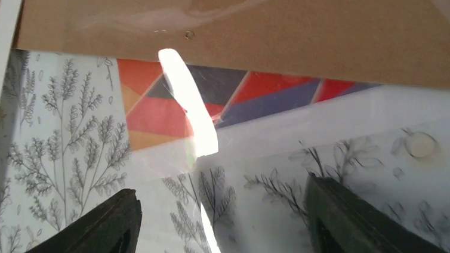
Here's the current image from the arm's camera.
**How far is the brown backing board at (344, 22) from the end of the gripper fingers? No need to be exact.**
8 centimetres

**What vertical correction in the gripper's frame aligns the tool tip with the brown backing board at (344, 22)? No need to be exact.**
up 6 centimetres

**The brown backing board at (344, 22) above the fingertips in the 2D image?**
yes

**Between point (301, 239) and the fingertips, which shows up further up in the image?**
the fingertips

